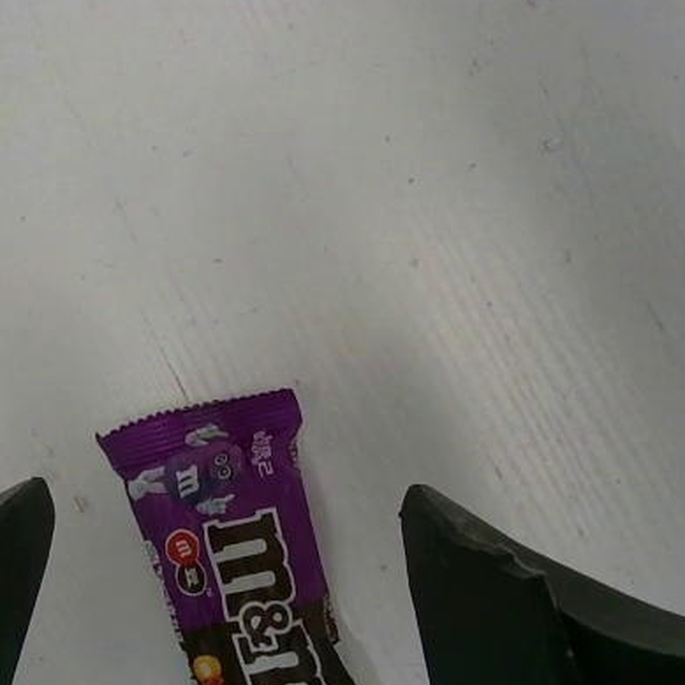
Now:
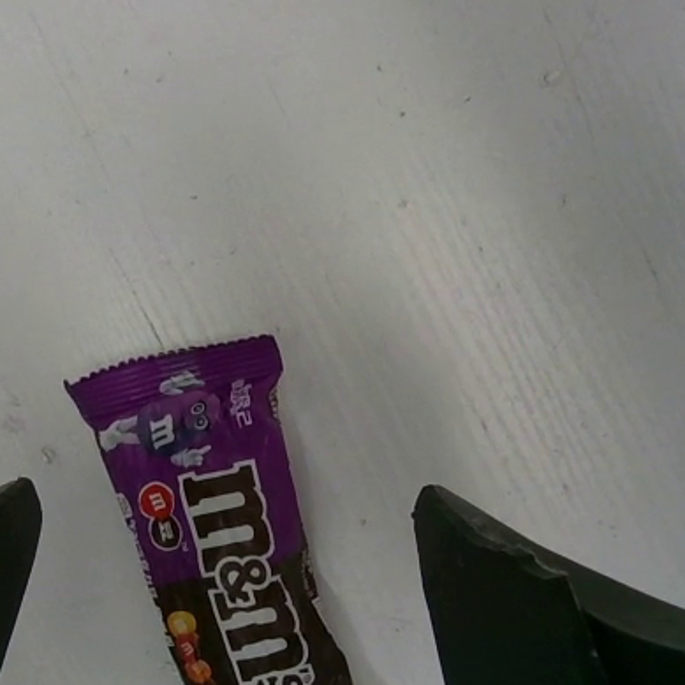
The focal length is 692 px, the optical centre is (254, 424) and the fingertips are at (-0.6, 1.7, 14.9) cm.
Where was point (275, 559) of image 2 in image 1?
[296, 604]
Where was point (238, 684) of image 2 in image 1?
out of view
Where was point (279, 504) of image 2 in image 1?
[299, 550]
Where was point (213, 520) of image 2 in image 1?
[237, 566]
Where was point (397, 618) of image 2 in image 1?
[418, 664]
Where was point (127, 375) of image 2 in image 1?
[155, 428]
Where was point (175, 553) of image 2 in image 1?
[200, 599]
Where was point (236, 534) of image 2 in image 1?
[259, 580]
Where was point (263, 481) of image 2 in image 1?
[284, 528]
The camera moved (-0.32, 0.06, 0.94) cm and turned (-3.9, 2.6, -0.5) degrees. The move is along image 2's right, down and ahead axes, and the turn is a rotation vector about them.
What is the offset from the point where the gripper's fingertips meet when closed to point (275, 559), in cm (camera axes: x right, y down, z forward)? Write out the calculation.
In image 1: (296, 604)
Lens distortion: small
Without the rotation = (296, 604) rotated by (3.9, -2.6, 0.5) degrees = (263, 554)
Disparity in x = 263 - 275 = -12 px
Pixels from centre = 263 - 254 = 9 px
Depth = (focal length × move right - pixels from centre × move ahead) / disparity = (692 × (-0.32) - 9 × 0.94) / (-12) = (-221.44 - 8.46) / (-12) = -229.9 / (-12) = 19.2 cm
Right of the camera = (x - centre x) × depth / focal length = (275 - 254) × 19.2 / 692 = 0.6 cm
Down from the camera = (y - centre y) × depth / focal length = (559 - 424) × 19.2 / 692 = 3.7 cm
Offset = (right, down, depth) - fingertips = (0.6, 3.7, 19.2) - (-0.6, 1.7, 14.9) = (1.2, 2.0, 4.3) cm
Would the fingertips close on that exact spot? no
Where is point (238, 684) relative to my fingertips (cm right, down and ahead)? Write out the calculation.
In image 1: out of view, so can't triangulate
Depth by eye ≈ 19.7 cm
Right of the camera = (x - centre x) × depth / focal length = (238 - 254) × 19.7 / 692 = -0.5 cm
Down from the camera = (y - centre y) × depth / focal length = (684 - 424) × 19.7 / 692 = 7.4 cm
Offset = (right, down, depth) - fingertips = (-0.5, 7.4, 19.7) - (-0.6, 1.7, 14.9) = (0.1, 5.7, 4.8) cm
Would the fingertips close on that exact spot? no
